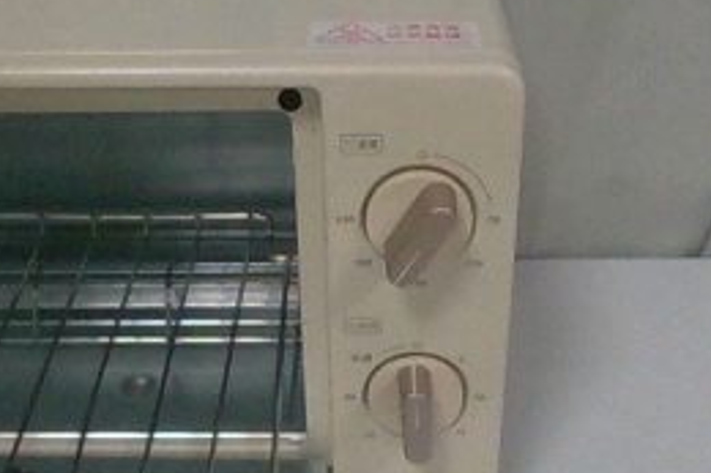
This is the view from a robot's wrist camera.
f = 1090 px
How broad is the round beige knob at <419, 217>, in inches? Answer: 1.3
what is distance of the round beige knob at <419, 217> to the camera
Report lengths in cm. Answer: 34.6
